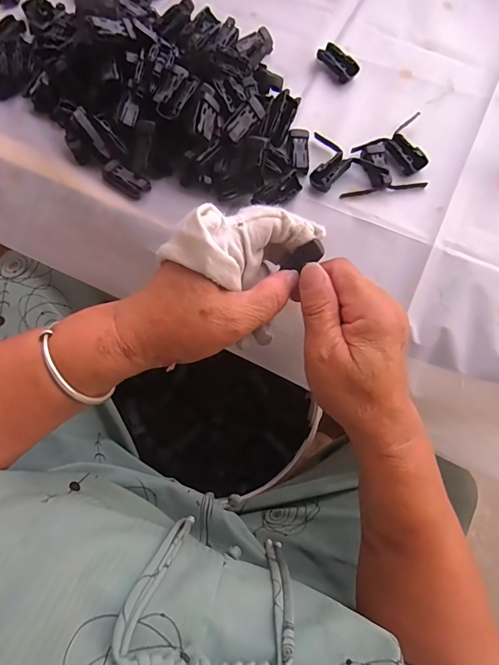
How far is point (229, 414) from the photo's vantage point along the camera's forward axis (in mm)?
506

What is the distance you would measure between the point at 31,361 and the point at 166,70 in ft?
0.958

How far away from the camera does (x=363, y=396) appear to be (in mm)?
227

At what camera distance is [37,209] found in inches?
15.20

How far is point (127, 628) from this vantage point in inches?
7.10

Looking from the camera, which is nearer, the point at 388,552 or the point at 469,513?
the point at 388,552

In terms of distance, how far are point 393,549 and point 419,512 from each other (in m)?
0.034

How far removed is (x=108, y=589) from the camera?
196mm

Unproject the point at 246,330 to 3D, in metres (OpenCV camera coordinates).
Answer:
(-0.002, -0.001, 0.230)

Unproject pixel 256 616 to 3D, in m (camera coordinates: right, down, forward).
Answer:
(0.004, 0.151, 0.213)

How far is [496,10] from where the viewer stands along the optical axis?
465 millimetres

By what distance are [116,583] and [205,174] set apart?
12.64 inches

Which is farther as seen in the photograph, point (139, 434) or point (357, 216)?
point (139, 434)

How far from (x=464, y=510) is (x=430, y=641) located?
0.601 feet

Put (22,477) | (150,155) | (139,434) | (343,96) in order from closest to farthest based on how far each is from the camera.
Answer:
(22,477) → (150,155) → (343,96) → (139,434)

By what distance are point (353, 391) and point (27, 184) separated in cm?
35.8

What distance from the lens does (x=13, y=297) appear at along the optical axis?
39.8 cm

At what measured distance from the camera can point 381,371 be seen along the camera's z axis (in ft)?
0.731

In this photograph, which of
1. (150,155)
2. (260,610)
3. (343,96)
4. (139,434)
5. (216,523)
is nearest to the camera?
(260,610)

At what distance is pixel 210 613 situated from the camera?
204 mm

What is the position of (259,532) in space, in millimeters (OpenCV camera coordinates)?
(10, 197, 395)

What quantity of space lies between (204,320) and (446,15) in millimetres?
509

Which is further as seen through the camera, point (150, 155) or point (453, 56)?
point (453, 56)
